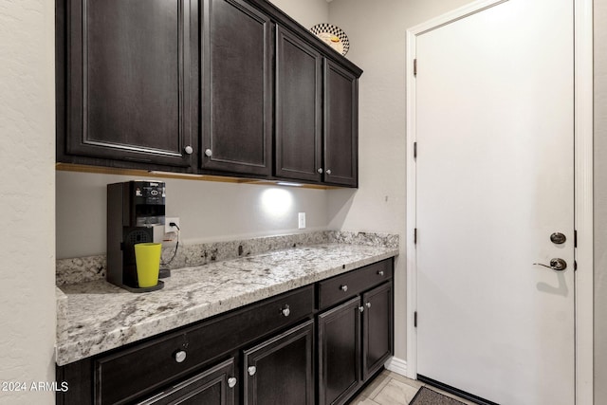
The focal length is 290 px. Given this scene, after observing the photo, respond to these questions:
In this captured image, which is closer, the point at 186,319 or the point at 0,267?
the point at 0,267

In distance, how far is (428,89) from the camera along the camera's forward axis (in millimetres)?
2018

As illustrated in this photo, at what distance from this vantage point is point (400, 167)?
2.14 metres

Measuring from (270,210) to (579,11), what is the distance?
2.06 meters

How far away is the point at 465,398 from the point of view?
186 cm

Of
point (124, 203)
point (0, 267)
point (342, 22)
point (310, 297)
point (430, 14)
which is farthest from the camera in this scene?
point (342, 22)

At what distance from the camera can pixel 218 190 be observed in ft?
5.60

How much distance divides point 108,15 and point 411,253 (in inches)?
82.4

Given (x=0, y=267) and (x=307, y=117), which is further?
(x=307, y=117)

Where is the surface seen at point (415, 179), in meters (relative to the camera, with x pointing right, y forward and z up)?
(0.81, 2.07, 0.16)

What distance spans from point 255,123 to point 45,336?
3.84 ft

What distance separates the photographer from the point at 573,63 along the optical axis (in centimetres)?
153

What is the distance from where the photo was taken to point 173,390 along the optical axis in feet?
2.89

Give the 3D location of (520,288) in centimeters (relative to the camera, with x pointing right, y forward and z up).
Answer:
(127, 168, -51)

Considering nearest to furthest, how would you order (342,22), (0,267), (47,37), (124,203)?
(0,267), (47,37), (124,203), (342,22)

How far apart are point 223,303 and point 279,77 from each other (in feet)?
4.12

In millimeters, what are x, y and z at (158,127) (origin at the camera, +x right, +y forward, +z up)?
(-574, 1139, 297)

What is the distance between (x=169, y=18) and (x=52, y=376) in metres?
1.25

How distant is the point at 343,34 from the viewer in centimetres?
236

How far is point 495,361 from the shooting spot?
1766 mm

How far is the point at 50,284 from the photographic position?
69 centimetres

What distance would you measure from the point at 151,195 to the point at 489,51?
2.08 meters

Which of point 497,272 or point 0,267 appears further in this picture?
point 497,272
